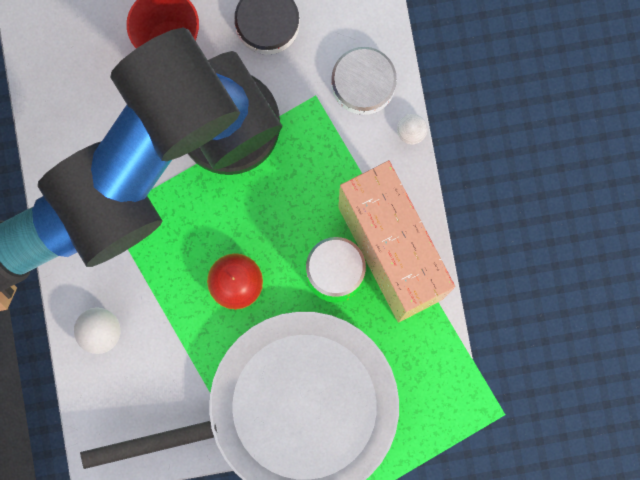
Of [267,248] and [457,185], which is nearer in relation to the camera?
[267,248]

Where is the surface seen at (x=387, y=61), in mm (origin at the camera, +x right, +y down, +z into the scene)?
(88, -232, 2152)

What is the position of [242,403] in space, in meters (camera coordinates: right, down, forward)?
(-0.100, 0.211, 2.133)

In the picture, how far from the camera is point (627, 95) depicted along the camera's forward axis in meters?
3.078

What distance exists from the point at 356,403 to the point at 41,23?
0.651 metres

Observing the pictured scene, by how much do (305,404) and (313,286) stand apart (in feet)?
0.580

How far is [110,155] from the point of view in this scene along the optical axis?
1.854m

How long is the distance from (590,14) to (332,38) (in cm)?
103.9

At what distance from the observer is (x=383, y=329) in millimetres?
2147

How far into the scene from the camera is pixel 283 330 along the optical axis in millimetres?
2129

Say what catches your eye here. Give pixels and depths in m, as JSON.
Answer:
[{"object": "ball", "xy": [97, 330], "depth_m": 2.090}]

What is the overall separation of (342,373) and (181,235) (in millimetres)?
276

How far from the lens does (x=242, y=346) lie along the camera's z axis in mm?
2112

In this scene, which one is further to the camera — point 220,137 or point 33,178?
point 33,178

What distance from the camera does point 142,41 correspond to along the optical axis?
7.065 feet

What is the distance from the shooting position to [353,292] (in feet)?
6.819

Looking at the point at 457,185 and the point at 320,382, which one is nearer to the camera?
the point at 320,382

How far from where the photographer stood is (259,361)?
84.21 inches
